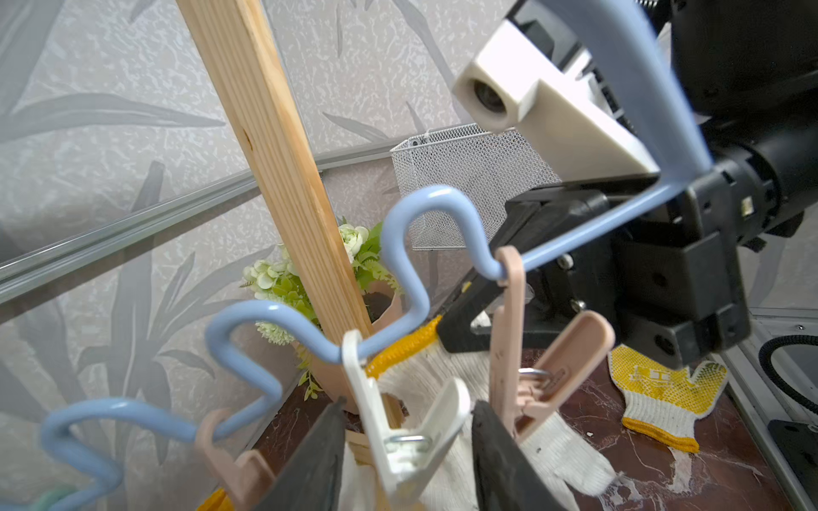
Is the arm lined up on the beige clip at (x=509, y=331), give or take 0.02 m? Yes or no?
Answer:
no
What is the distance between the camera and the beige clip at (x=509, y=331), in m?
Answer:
It's 0.104 m away.
